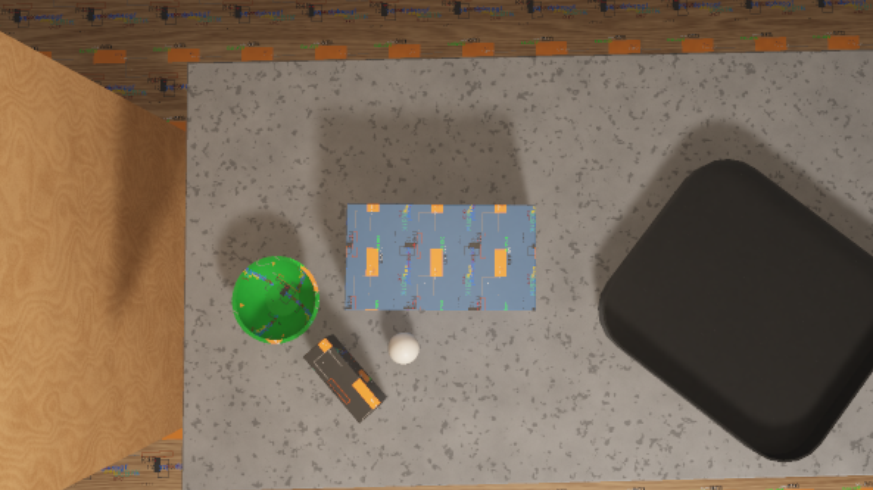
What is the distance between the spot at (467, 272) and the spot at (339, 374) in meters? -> 0.19
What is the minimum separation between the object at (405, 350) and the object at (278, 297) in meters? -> 0.10
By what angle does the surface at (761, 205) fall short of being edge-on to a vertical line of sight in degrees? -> 90
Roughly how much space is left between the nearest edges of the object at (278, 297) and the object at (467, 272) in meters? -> 0.04
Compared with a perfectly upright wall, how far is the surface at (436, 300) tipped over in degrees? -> 90
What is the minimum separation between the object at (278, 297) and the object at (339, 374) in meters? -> 0.02
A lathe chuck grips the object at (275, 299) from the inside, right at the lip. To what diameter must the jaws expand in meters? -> 0.10
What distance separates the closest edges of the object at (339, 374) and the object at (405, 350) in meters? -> 0.04
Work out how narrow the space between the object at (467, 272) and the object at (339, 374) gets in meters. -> 0.04
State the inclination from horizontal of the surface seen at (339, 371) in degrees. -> 1
